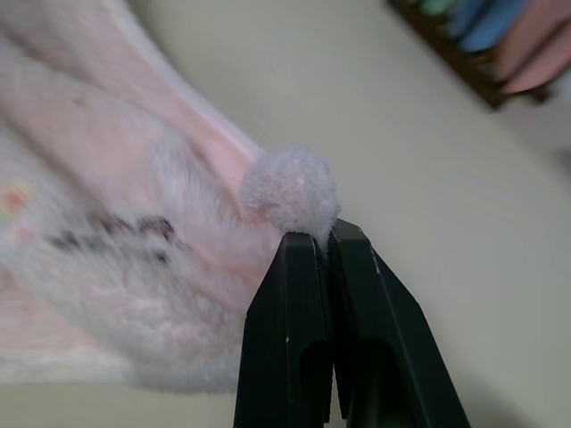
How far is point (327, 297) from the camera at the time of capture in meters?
0.07

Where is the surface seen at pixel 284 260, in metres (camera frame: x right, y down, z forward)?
(0.001, 0.010, 0.074)

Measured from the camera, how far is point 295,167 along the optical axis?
0.09 m

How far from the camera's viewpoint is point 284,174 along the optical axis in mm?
93

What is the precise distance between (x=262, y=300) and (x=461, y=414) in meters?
0.04

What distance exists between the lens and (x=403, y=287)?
6.8 cm

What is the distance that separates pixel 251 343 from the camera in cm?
6.0

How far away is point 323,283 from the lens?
7.2cm

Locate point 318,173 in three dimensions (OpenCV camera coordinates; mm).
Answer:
(10, -11, 92)

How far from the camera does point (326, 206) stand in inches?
3.42

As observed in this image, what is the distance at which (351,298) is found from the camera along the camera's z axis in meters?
0.06

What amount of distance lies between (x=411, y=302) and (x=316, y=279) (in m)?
0.02

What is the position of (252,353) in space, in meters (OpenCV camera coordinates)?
(-0.005, 0.023, 0.059)

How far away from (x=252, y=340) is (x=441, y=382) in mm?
31

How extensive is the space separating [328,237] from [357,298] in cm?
2.1

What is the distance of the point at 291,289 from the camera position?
0.219 ft
